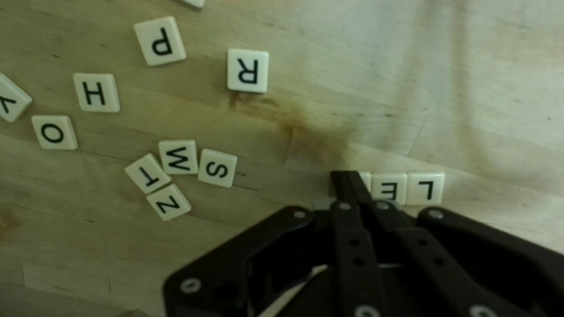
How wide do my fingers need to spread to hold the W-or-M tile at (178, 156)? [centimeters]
Around 2.0 cm.
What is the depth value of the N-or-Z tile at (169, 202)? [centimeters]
Around 18.5 cm.
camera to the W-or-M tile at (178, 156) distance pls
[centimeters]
Around 17.1 cm.
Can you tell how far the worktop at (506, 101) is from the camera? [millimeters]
Around 152 mm.
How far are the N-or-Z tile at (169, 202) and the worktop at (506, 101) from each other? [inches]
Around 7.1 in.
